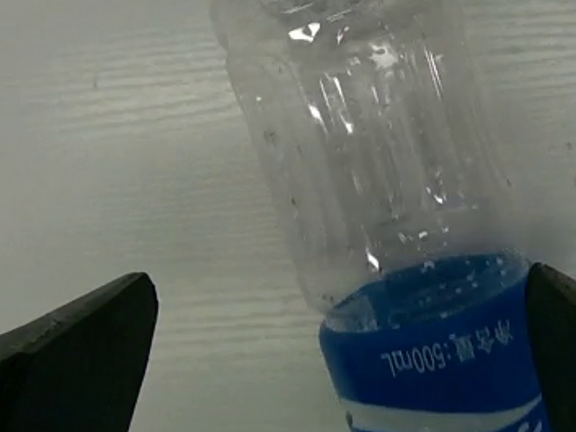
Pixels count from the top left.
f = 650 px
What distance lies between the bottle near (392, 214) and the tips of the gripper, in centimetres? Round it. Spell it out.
Seven centimetres

